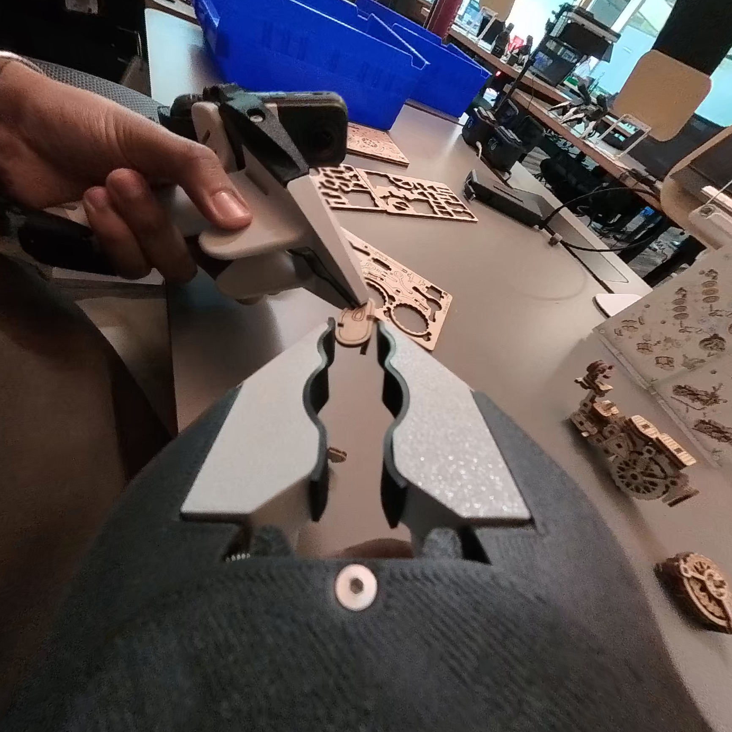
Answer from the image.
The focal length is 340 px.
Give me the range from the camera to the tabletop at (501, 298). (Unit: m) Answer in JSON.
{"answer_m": 0.373}
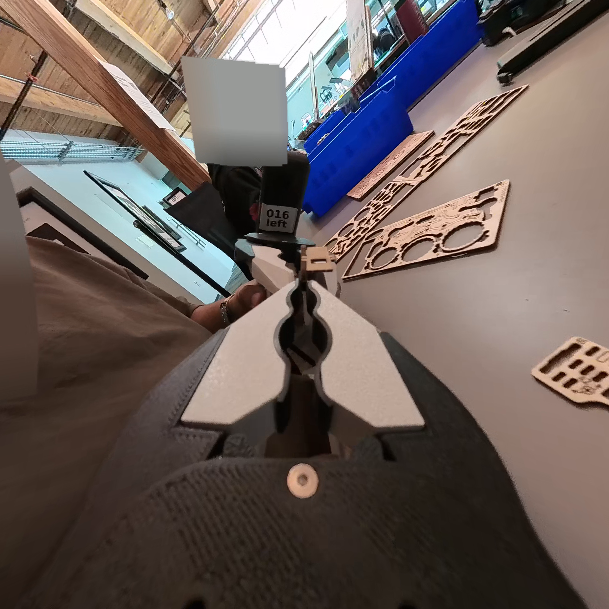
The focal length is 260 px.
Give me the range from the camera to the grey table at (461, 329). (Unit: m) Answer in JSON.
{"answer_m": 0.172}
